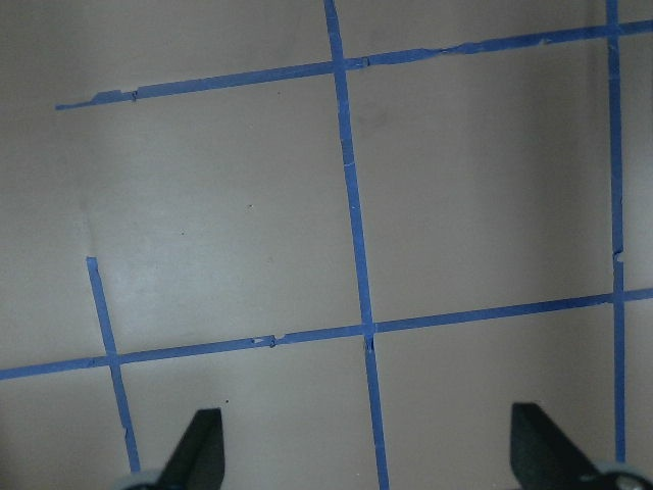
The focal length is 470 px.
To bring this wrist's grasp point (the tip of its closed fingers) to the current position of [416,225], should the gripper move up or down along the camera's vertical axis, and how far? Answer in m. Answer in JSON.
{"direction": "up", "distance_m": 0.076}

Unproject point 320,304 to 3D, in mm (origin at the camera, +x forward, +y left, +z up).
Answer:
(448, 7, -56)

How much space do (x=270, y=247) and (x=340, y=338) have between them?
10.9 centimetres

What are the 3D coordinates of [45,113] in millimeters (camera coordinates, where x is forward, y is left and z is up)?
(415, 249, 115)

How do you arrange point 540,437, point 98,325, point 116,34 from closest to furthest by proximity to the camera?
point 540,437, point 116,34, point 98,325

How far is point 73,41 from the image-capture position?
0.41 m

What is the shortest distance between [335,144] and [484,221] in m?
0.15

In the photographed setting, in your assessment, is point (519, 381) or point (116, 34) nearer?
point (116, 34)

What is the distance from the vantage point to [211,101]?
1.360 ft

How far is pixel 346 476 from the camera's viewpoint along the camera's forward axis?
1.577ft

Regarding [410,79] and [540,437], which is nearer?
[540,437]

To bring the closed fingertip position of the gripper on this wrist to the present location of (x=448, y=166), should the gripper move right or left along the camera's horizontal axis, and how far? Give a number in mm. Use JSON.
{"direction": "right", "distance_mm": 95}

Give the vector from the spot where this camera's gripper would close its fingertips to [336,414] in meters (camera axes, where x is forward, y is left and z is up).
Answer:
(0.308, 0.004, -0.110)

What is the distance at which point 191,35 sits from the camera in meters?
0.41

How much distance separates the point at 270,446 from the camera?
1.556 feet

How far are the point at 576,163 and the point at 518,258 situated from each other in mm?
98

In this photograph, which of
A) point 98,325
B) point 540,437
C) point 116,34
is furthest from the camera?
point 98,325

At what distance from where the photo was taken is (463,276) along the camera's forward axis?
1.455 ft

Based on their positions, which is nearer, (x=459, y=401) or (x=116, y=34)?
(x=116, y=34)

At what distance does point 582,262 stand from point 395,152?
20.3cm

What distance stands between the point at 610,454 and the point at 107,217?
1.781 ft

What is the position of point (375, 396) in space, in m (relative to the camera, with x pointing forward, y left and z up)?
(0.465, -0.046, -0.148)

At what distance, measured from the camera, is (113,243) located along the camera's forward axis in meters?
0.44

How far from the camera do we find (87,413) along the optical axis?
466 millimetres

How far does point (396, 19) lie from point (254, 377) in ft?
1.15

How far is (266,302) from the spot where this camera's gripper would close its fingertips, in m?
0.29

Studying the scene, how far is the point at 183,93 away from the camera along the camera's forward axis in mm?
413
